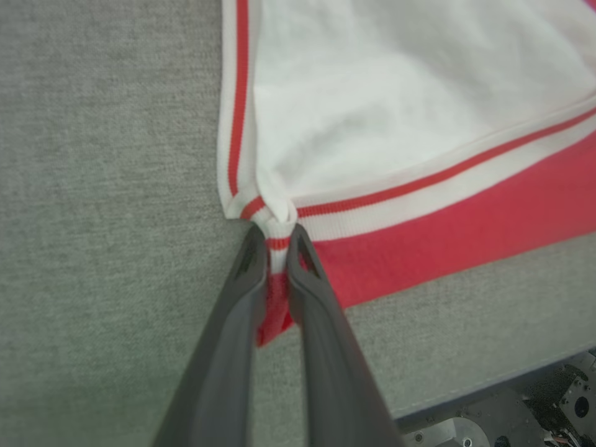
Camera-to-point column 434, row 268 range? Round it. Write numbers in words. five inches
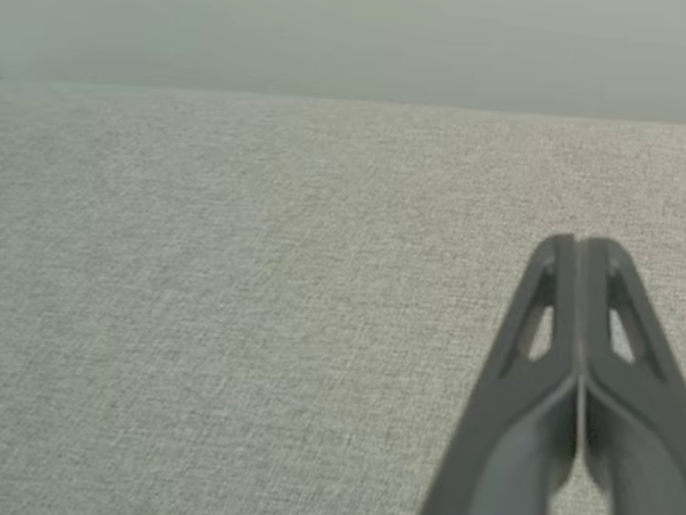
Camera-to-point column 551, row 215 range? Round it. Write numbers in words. fourteen inches
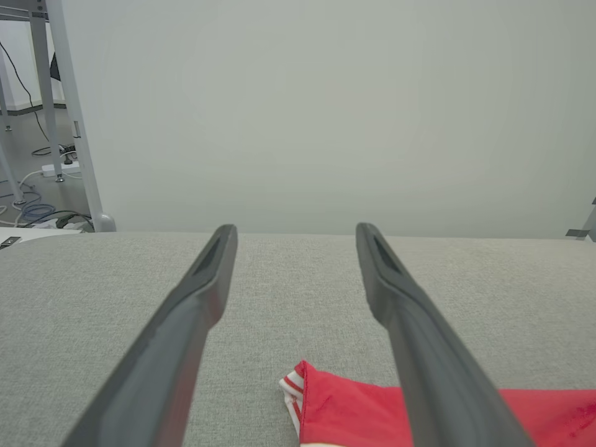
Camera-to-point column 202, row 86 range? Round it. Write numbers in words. twenty-two inches
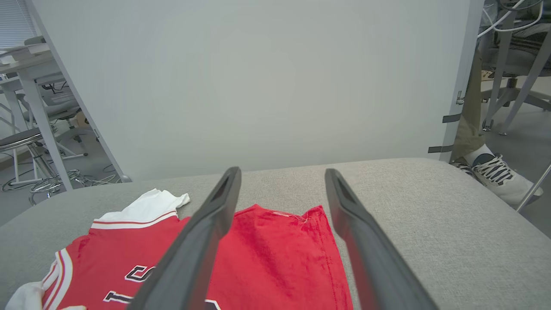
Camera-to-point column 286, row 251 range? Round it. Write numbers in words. eleven inches
